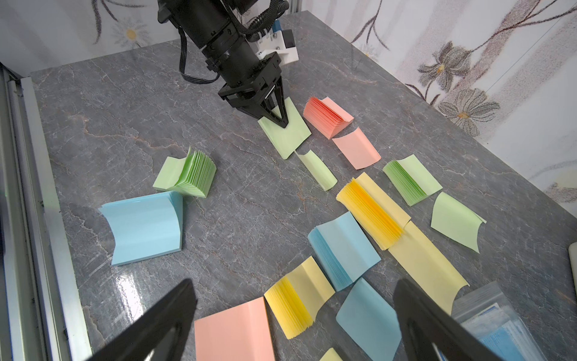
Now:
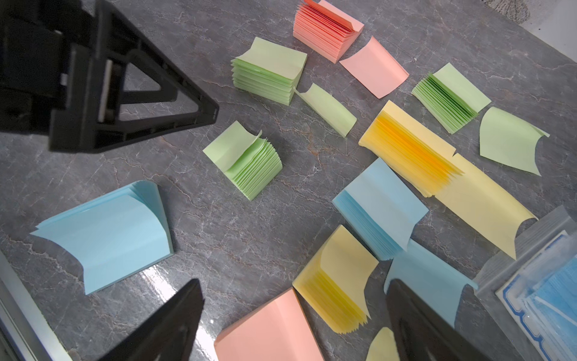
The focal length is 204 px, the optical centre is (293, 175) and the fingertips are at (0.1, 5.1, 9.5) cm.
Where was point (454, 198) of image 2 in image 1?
[405, 256]
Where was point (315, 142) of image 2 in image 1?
[303, 191]
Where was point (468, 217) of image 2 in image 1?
[415, 274]
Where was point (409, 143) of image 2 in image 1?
[371, 205]
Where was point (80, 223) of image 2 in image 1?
[129, 209]
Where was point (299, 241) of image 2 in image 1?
[276, 262]
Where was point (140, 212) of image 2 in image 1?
[168, 213]
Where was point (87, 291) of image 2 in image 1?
[111, 263]
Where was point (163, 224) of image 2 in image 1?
[180, 226]
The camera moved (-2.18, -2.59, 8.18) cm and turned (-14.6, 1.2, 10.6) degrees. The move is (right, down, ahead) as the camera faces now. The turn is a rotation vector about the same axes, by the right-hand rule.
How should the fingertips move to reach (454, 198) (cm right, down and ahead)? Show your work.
Same point in image 1: (405, 256)
Lens distortion: small
With the camera's turn undone = (405, 256) rotated by (14.6, -1.2, -10.6) degrees = (401, 180)
Disparity in x = 401 - 454 = -53 px
Pixels from centre = 401 - 293 = 108 px
Depth = (focal length × move right - pixels from centre × move ahead) / disparity = (204 × (-2.18) - 108 × 8.18) / (-53) = (-444.72 - 883.44) / (-53) = -1328.16 / (-53) = 25.1 cm
Right of the camera ≈ 19.9 cm
Down from the camera ≈ 2.6 cm
From the fingertips = (right, down, depth) - fingertips = (19.9, 2.6, 25.1) - (0.1, 5.1, 9.5) = (19.8, -2.5, 15.6) cm
Between the fingers? no
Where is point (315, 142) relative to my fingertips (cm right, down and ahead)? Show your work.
Same point in image 1: (303, 191)
Lens distortion: small
With the camera's turn undone = (303, 191) rotated by (14.6, -1.2, -10.6) degrees = (297, 137)
Disparity in x = 297 - 315 = -18 px
Pixels from centre = 297 - 293 = 4 px
Depth = (focal length × move right - pixels from centre × move ahead) / disparity = (204 × (-2.18) - 4 × 8.18) / (-18) = (-444.72 - 32.72) / (-18) = -477.44 / (-18) = 26.5 cm
Right of the camera ≈ 2.8 cm
Down from the camera ≈ -4.0 cm
From the fingertips = (right, down, depth) - fingertips = (2.8, -4.0, 26.5) - (0.1, 5.1, 9.5) = (2.7, -9.1, 17.0) cm
Between the fingers? no
